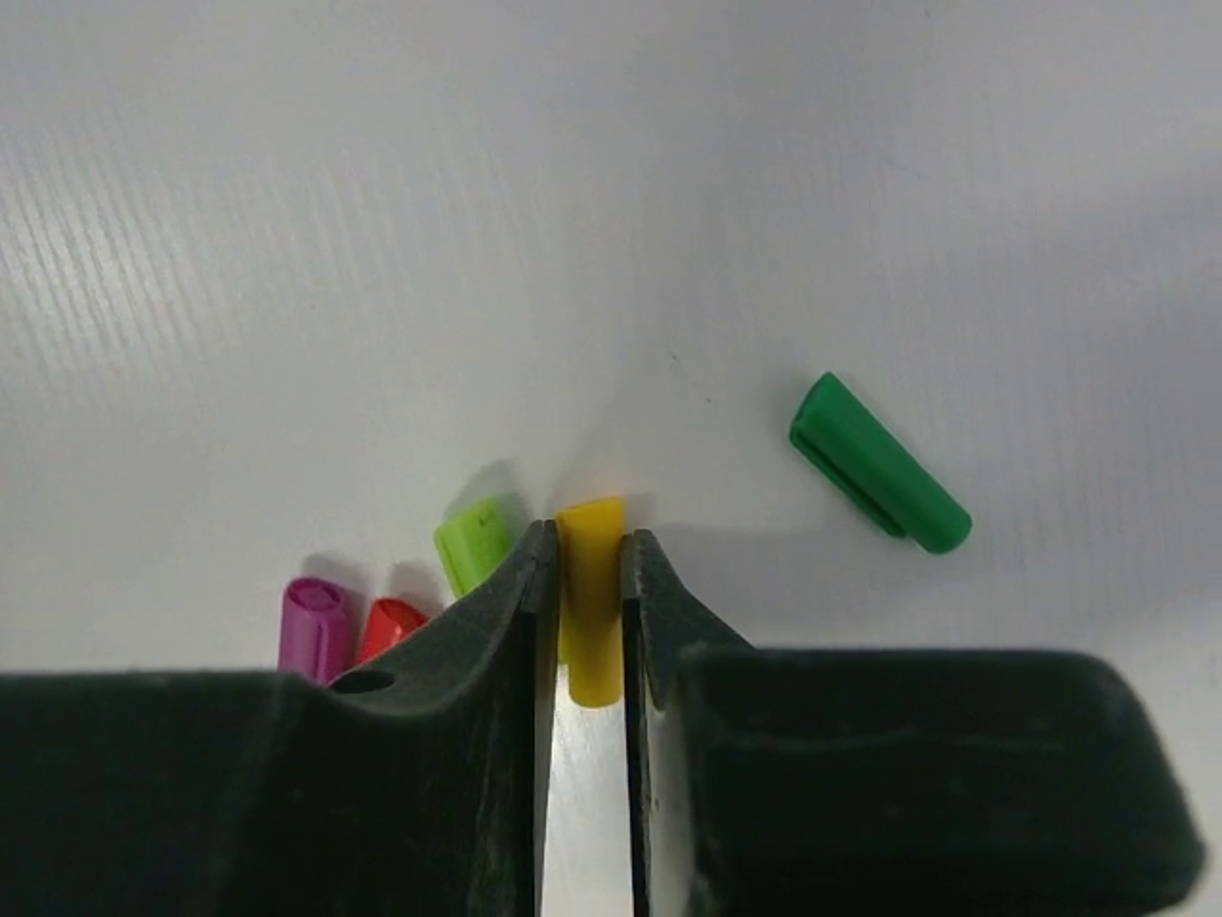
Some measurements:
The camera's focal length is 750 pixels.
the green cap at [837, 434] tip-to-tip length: 42 mm
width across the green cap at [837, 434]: 14 mm
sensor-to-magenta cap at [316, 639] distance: 145 mm
